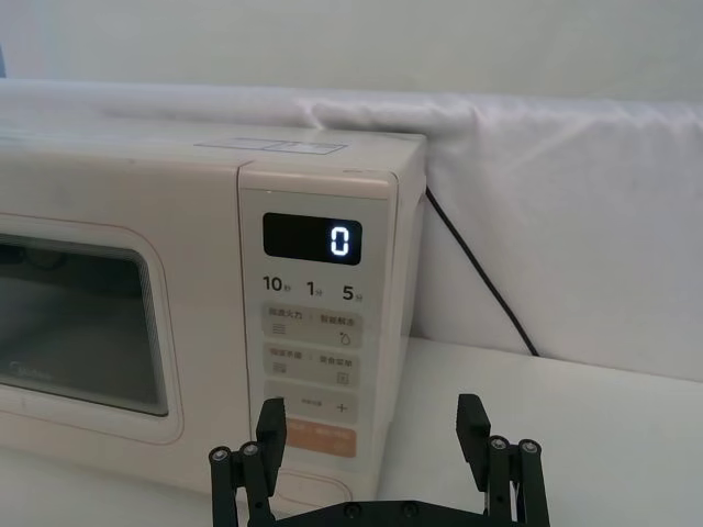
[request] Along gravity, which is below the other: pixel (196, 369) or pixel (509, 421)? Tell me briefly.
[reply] Pixel (509, 421) is lower.
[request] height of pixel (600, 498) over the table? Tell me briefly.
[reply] It's 0 millimeters up.
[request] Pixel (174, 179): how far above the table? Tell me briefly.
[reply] Its height is 244 millimeters.
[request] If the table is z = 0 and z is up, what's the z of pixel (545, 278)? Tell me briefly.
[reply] It's 106 millimeters up.
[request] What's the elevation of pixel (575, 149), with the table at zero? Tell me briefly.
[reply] Its height is 249 millimeters.
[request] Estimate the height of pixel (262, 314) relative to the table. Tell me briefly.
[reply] It's 173 millimeters up.
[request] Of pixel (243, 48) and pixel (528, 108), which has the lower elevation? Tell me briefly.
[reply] It's pixel (528, 108).
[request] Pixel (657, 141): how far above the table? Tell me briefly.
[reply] Its height is 262 millimeters.
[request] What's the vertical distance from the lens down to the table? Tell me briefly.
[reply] The camera is at 290 millimeters.
